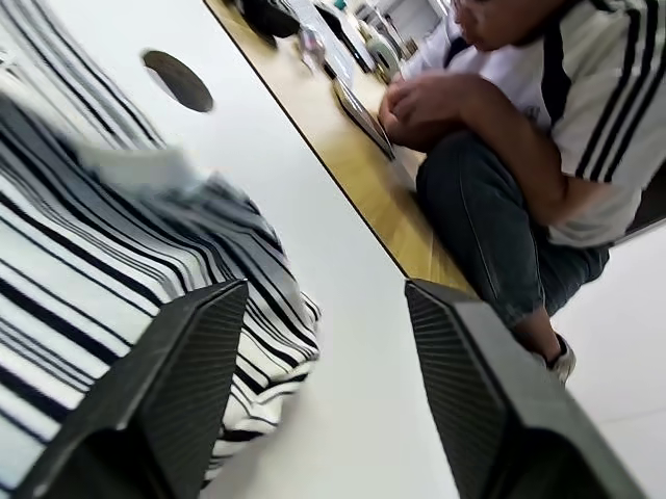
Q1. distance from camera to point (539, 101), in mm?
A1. In this image, the depth of point (539, 101) is roughly 500mm.

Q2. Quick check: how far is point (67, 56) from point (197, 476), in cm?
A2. Straight-line distance, point (67, 56) to point (197, 476): 20.5cm.

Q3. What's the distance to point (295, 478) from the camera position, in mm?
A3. From where the picture was taken, point (295, 478) is about 139mm away.

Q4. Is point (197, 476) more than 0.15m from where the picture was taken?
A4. No.

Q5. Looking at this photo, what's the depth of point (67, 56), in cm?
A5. Point (67, 56) sits 15.7cm from the camera.

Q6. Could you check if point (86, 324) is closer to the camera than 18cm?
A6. Yes.

